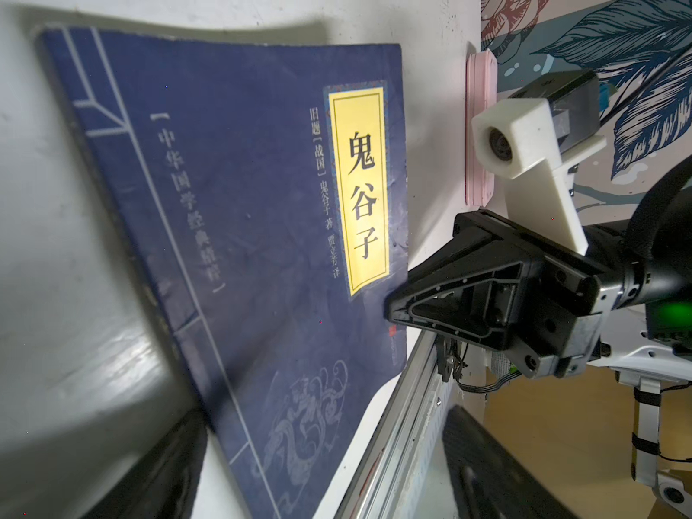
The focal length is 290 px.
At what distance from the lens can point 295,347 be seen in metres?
0.121

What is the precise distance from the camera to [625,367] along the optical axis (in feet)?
1.121

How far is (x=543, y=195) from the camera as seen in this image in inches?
6.58

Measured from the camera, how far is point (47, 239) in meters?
0.060

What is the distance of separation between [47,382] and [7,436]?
1.1cm

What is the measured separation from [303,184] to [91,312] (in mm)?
75

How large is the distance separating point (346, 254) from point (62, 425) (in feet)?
0.360

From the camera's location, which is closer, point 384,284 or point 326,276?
point 326,276

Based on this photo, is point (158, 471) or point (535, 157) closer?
point (158, 471)

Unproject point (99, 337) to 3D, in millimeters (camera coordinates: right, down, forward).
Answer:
(-64, 19, 71)

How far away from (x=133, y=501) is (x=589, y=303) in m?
0.197

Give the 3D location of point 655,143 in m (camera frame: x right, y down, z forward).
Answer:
(0.486, -0.172, 0.499)

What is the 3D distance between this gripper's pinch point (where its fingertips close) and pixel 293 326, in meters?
0.036

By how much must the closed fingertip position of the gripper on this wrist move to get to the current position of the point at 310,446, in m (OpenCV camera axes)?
(-0.009, 0.032, 0.042)

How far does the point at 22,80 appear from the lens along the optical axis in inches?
2.13

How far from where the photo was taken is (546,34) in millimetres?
508

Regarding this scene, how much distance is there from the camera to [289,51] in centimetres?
9.5

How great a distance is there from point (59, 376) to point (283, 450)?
3.37 inches

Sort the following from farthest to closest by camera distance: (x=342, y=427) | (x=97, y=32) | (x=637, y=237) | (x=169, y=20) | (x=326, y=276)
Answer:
(x=637, y=237)
(x=342, y=427)
(x=326, y=276)
(x=169, y=20)
(x=97, y=32)

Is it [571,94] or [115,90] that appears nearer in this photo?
[115,90]

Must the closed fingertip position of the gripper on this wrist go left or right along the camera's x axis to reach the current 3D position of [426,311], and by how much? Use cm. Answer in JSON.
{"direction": "right", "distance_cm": 5.8}

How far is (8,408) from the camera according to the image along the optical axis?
0.057 m

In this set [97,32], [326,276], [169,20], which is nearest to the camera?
[97,32]

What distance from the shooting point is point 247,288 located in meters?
0.096

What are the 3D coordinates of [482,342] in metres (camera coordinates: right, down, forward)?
(0.086, 0.049, 0.195)

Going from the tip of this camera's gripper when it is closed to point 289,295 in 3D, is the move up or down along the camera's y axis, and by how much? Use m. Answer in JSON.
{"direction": "up", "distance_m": 0.036}

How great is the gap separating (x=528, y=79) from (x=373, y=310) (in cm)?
58.7
